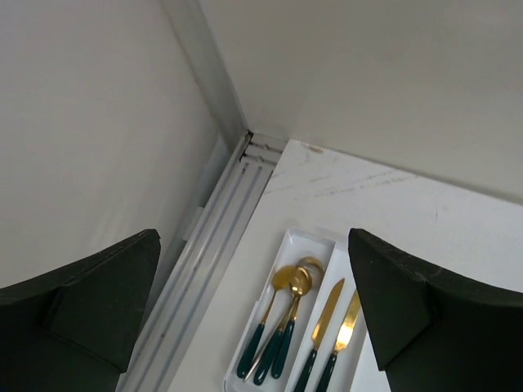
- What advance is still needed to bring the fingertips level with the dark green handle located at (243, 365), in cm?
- ~2.5 centimetres
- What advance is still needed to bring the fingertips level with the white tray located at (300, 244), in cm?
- ~19.7 centimetres
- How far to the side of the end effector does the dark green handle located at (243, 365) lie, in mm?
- left 24 millimetres
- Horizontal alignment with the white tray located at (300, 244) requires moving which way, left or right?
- right
